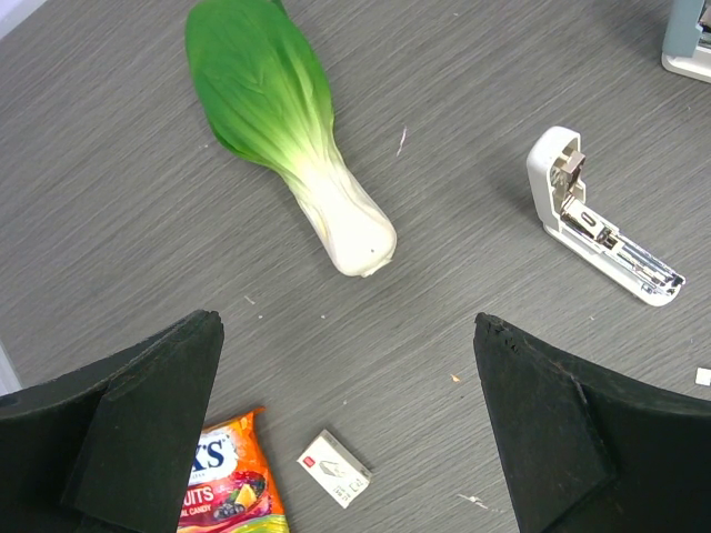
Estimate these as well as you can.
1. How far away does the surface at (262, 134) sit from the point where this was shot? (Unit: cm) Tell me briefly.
The camera sees the surface at (262, 134) at a depth of 31.8 cm.
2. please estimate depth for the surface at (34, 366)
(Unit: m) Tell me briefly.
From the viewpoint of this photo, the surface at (34, 366) is 0.416 m away.
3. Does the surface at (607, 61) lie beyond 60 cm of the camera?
No.
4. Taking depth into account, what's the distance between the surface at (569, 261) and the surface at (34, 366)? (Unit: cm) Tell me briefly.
Straight-line distance, the surface at (569, 261) to the surface at (34, 366): 49.1 cm.
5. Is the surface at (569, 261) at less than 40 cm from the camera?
Yes.
